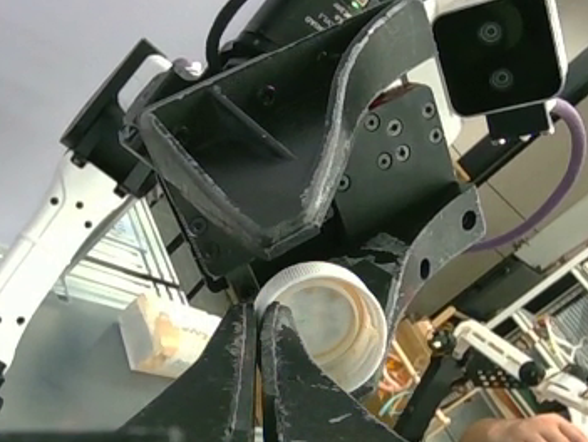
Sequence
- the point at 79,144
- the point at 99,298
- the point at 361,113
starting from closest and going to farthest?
the point at 361,113
the point at 79,144
the point at 99,298

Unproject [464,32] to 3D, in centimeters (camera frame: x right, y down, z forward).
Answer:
(6.4, -7.1, 25.1)

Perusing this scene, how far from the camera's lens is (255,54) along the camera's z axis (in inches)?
11.59

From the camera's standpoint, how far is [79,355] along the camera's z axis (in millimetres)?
864

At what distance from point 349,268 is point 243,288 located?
4.3 cm

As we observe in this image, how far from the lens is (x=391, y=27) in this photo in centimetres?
20.9

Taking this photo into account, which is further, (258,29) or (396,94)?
(258,29)

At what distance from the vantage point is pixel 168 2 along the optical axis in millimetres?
747

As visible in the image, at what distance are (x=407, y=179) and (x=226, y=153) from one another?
0.276ft

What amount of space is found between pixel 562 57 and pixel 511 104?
24 millimetres

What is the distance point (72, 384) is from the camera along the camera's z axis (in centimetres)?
82.1

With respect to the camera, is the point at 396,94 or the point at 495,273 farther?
the point at 495,273

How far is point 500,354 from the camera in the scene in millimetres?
1242

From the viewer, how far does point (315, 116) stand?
18.4 cm

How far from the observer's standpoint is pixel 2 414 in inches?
27.73

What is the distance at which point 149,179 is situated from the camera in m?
0.59

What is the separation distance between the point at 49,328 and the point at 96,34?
1.286 ft

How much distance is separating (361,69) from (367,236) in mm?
61

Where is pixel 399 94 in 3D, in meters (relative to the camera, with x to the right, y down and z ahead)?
(0.037, -0.045, 0.238)

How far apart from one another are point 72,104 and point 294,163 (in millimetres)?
695

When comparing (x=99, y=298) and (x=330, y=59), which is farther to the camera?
(x=99, y=298)

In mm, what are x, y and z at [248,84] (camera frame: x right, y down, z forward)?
(-14, -41, 196)

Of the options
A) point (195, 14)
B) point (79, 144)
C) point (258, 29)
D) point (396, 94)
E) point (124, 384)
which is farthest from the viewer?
point (124, 384)
